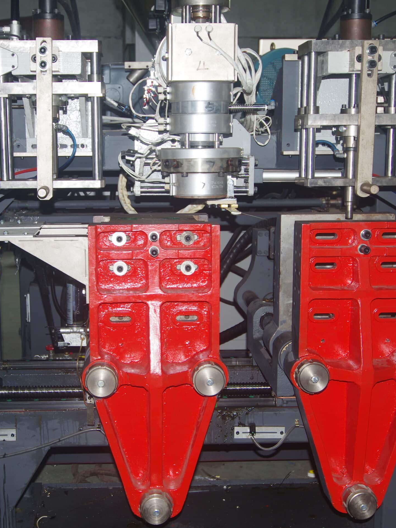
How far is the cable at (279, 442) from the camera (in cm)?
234.9
